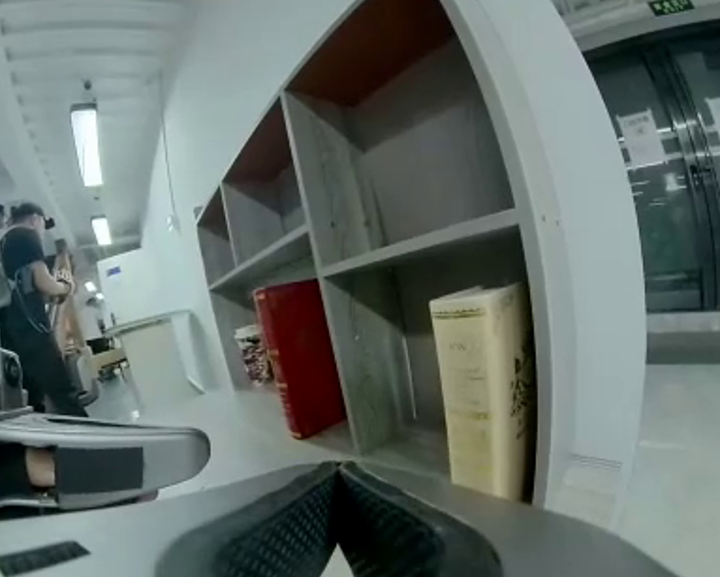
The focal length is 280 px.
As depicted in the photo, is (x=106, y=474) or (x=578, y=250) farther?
(x=578, y=250)

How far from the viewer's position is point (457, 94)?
320 mm

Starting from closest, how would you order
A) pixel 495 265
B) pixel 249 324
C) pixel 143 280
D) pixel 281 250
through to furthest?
pixel 495 265 < pixel 281 250 < pixel 249 324 < pixel 143 280

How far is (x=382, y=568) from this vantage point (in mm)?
67

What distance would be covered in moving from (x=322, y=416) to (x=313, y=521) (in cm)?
42.4

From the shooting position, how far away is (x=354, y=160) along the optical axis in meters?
0.429

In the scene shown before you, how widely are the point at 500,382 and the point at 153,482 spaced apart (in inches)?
8.55

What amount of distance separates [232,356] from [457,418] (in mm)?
780

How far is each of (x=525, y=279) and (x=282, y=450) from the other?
44.3 cm

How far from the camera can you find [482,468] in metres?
0.197

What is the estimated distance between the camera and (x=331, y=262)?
0.375 meters

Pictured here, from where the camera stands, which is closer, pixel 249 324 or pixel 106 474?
pixel 106 474

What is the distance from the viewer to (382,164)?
42.7 cm

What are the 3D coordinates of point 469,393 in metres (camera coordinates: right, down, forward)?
(0.083, 0.078, 0.198)

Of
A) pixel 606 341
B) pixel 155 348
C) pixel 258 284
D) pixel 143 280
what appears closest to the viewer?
pixel 606 341

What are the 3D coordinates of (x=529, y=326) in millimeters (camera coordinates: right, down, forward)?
(149, 30, 228)

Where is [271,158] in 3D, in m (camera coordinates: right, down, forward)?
(-0.175, -0.265, 0.542)

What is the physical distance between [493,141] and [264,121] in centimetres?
34.0

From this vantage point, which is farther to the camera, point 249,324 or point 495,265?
point 249,324

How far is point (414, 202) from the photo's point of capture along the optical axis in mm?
399

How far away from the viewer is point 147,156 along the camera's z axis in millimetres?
2299

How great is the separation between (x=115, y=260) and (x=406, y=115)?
4.679 m

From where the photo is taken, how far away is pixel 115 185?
254.6 centimetres
